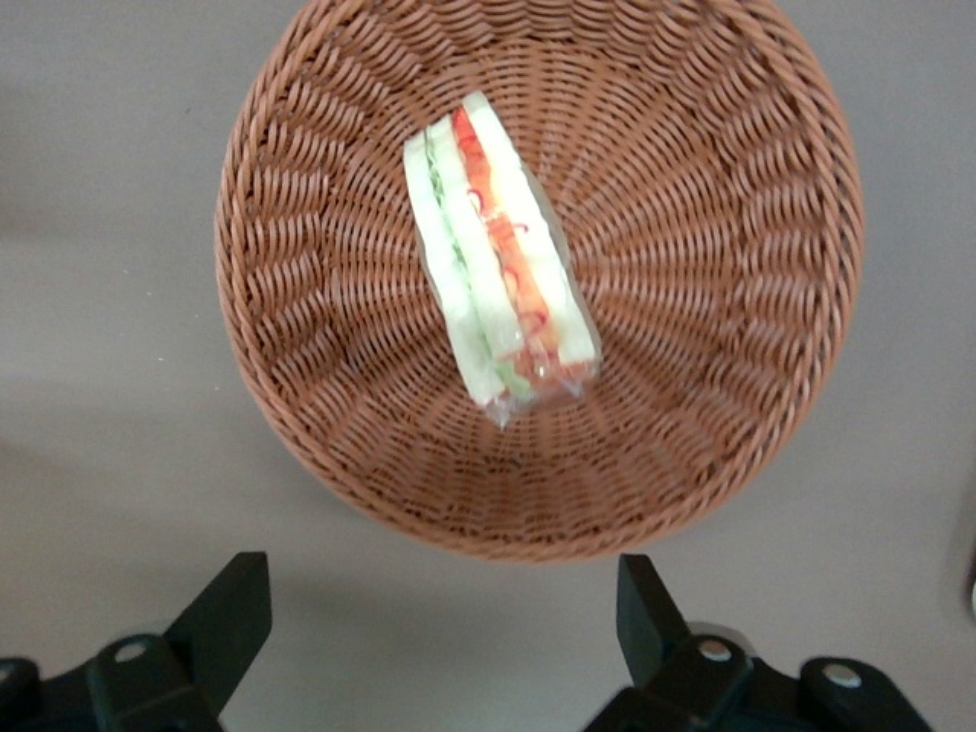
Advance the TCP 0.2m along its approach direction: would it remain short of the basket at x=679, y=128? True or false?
False
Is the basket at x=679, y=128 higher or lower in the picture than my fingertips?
Higher
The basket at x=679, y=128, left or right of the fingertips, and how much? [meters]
Right: 0.104m
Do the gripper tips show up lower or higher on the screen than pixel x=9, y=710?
Higher
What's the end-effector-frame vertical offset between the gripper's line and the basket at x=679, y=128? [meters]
Up: 0.149m
